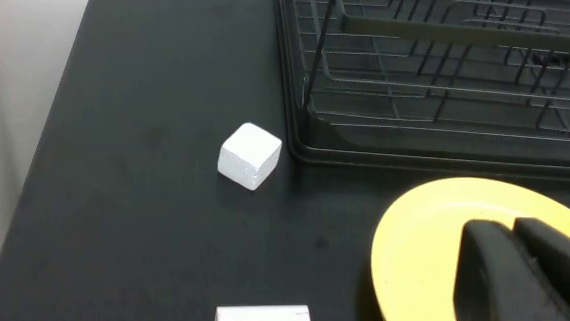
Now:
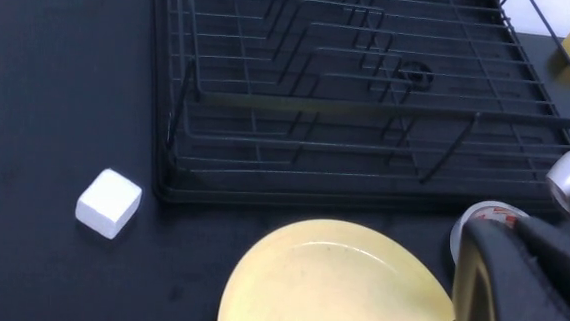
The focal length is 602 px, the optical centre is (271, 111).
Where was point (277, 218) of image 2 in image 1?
[421, 182]
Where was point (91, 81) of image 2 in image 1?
[224, 63]
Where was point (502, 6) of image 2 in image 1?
out of view
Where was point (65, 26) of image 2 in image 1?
[198, 21]
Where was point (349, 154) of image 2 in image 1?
[491, 127]
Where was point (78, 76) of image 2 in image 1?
[212, 59]
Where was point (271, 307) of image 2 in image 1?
[426, 261]
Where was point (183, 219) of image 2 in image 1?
[322, 178]
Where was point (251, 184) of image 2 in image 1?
[390, 147]
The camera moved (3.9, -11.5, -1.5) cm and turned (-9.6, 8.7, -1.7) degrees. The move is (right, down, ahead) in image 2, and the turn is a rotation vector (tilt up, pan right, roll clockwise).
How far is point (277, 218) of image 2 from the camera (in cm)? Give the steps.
In image 1: (421, 182)
Lens distortion: small
Corrected for the turn = (421, 182) rotated by (9.6, -8.7, 1.7) degrees = (325, 83)
Disparity in y = 83 - 218 = -135 px
Pixels from centre = 83 - 111 = -28 px
Depth = (focal length · move down - pixels from centre · move ahead) / disparity = (602 · (-11.5) - (-28) · (-1.5)) / (-135) = (-6923 - 42) / (-135) = -6965 / (-135) = 51.6 cm
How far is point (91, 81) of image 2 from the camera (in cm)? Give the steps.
In image 1: (224, 63)
Lens distortion: small
Corrected for the turn = (224, 63) rotated by (9.6, -8.7, 1.7) degrees = (130, -46)
Disparity in y = -46 - 81 = -127 px
Pixels from centre = -46 - 111 = -157 px
Depth = (focal length · move down - pixels from centre · move ahead) / disparity = (602 · (-11.5) - (-157) · (-1.5)) / (-127) = (-6923 - 235.5) / (-127) = -7158.5 / (-127) = 56.4 cm
